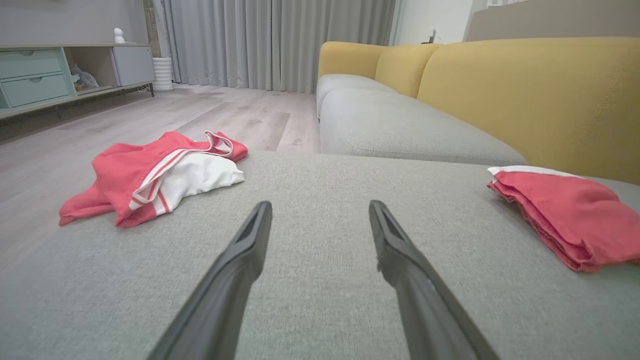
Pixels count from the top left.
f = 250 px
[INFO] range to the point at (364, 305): 18.7cm
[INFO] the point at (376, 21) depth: 322.9cm
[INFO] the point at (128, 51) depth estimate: 209.1cm
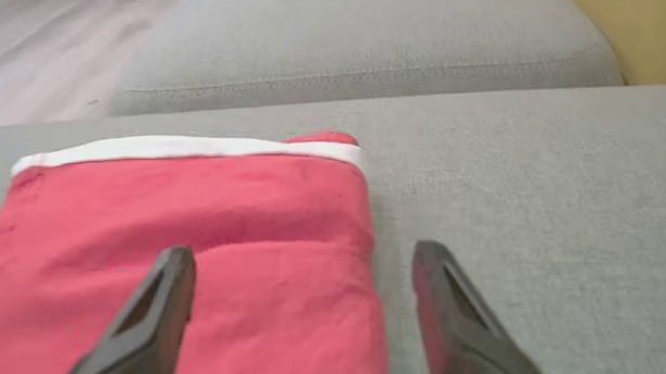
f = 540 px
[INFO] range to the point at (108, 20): 215.7cm
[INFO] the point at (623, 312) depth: 20.2cm
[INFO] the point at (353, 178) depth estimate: 22.2cm
